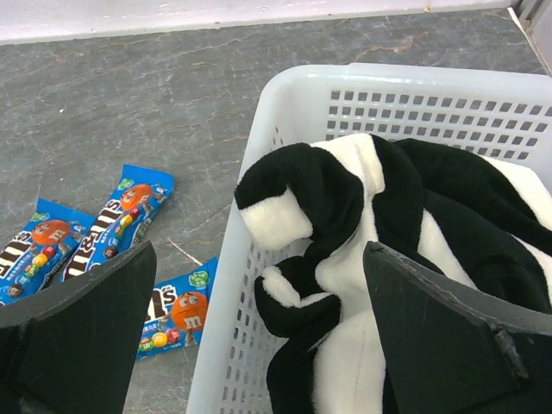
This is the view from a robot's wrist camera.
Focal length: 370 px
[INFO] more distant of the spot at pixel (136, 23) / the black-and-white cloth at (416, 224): The spot at pixel (136, 23)
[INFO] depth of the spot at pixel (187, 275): 0.302 m
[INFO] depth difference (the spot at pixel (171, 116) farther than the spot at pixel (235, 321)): 0.195 m
